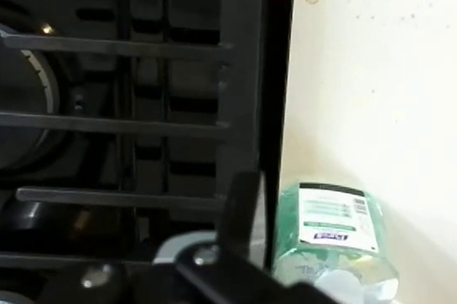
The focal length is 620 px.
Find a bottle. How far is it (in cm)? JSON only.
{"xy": [331, 226], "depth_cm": 37.1}
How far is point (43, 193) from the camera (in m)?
0.408
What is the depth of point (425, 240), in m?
0.456
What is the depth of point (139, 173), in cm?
44.6
